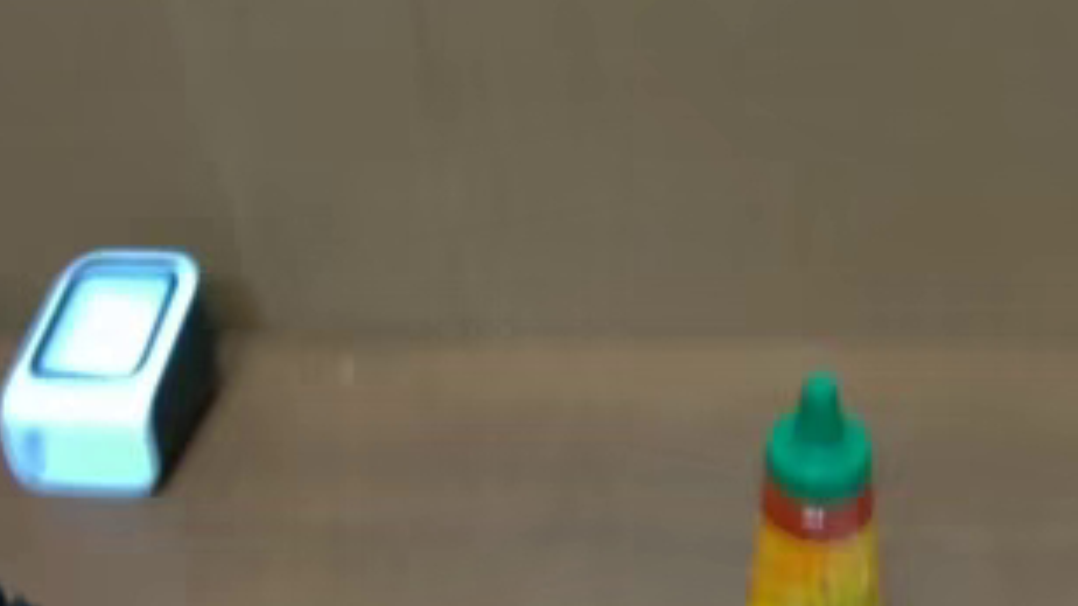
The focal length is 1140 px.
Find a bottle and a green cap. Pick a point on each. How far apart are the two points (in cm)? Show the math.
Bottle: pixel (817, 579), depth ≈ 44.4 cm
Green cap: pixel (817, 446), depth ≈ 42.4 cm
Offset across the image ≈ 5.6 cm
Depth offset = 44.4 − 42.4 = 2.0 cm
Total distance = √(offset across the image² + depth offset²) = √(5.6² + 2.0²) = 5.9 cm
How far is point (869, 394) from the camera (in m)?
0.662
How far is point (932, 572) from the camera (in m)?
0.554
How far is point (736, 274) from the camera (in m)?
0.700
